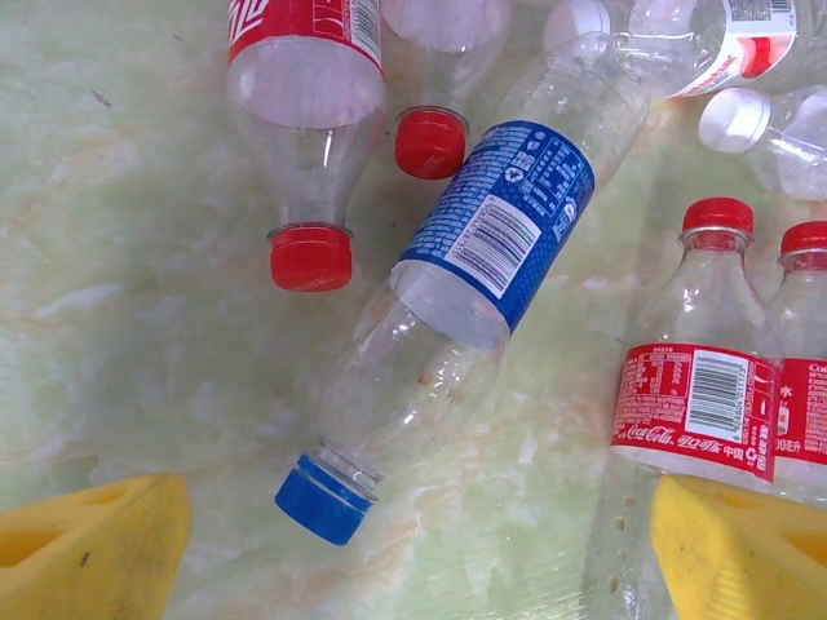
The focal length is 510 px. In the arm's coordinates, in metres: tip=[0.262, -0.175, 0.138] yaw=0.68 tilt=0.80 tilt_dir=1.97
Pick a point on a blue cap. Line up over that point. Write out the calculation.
Blue cap: at (319, 499)
Going straight down, the gripper lands at: (352, 455)
Gap right in the picture ≈ -0.011 m
Gap up in the picture ≈ -0.013 m
Picture right, in the arm's axes = (cos(yaw), sin(yaw)) = (cos(0.68), sin(0.68)) = (0.778, 0.629)
Picture up, in the arm's axes = (-sin(yaw), cos(yaw)) = (-0.629, 0.778)
Move = gap right × picture right + gap up × picture up = -0.011 × (0.778, 0.629) + (-0.013) × (-0.629, 0.778) = (0.000, -0.017) m
New position = tip + move = (0.262, -0.175) + (0.000, -0.017) = (0.262, -0.192) m
Length of the move = √(0.000² + (-0.017)²) = 0.017 m
Lined up to begin with (within 0.02 m)? 0.017 < 0.02, so yes
